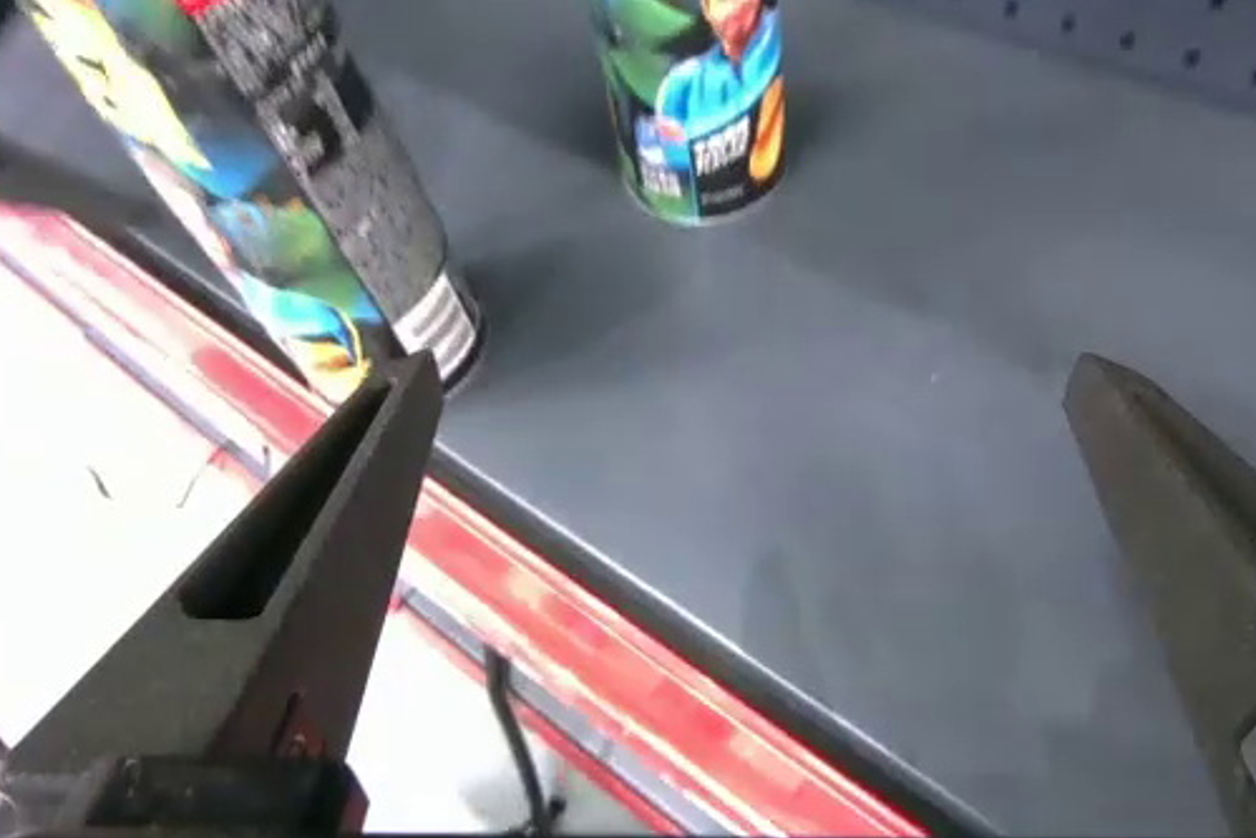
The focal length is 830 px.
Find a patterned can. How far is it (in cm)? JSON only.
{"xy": [200, 51], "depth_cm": 15.7}
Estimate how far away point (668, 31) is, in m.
0.23
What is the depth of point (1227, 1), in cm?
29.3
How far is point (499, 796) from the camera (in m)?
1.06
